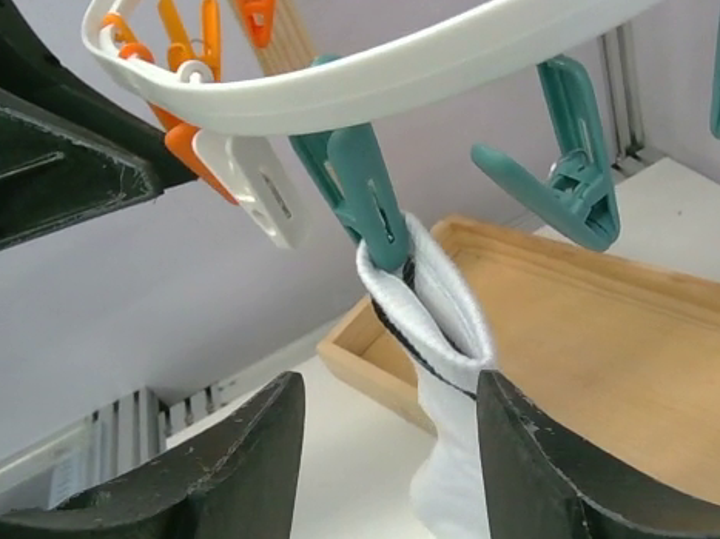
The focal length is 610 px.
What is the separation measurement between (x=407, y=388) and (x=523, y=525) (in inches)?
18.47

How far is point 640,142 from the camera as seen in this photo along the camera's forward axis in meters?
0.777

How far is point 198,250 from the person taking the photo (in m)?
0.726

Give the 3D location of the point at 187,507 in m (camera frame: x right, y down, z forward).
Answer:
(-0.020, 0.028, 0.071)

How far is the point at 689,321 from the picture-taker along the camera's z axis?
0.533m

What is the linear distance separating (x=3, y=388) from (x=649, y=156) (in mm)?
855

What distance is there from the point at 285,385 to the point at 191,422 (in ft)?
2.162

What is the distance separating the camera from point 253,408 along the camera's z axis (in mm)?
117

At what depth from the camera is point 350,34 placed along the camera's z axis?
2.124 feet

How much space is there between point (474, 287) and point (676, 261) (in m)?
0.215

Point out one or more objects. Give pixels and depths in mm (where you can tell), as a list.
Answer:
- sock (444,376)
- teal clip (367,184): 159 mm

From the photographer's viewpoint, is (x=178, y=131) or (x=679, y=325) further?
(x=679, y=325)

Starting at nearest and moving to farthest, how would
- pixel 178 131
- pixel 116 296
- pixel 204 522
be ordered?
1. pixel 204 522
2. pixel 178 131
3. pixel 116 296

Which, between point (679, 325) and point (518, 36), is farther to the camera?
point (679, 325)

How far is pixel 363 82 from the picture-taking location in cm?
13.8

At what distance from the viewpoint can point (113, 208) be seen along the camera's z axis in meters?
0.232

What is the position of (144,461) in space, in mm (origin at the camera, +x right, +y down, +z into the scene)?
(-246, 220, 696)

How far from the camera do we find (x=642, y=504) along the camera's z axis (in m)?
0.069
